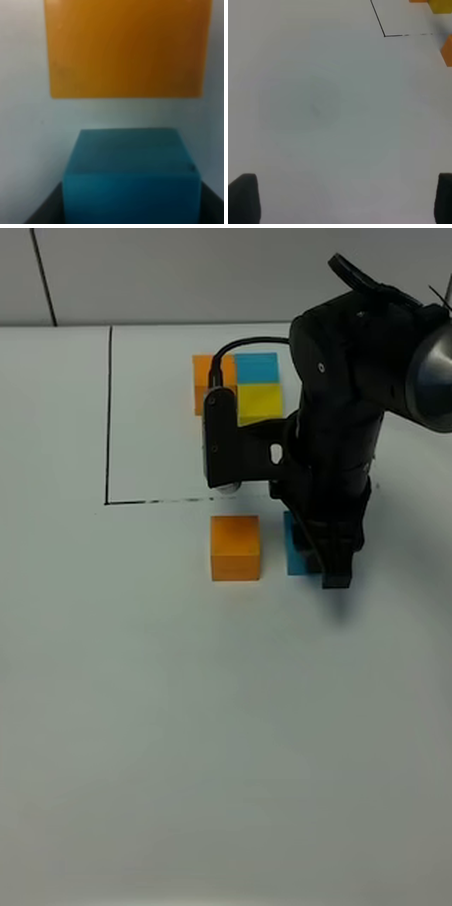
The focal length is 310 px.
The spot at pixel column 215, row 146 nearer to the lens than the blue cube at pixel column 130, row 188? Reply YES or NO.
NO
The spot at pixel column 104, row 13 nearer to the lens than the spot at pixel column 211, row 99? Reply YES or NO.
YES
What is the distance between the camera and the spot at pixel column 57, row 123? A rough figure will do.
around 12 centimetres
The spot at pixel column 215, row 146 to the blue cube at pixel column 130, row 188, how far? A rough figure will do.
around 5 centimetres
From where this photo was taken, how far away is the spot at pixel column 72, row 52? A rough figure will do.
around 10 centimetres
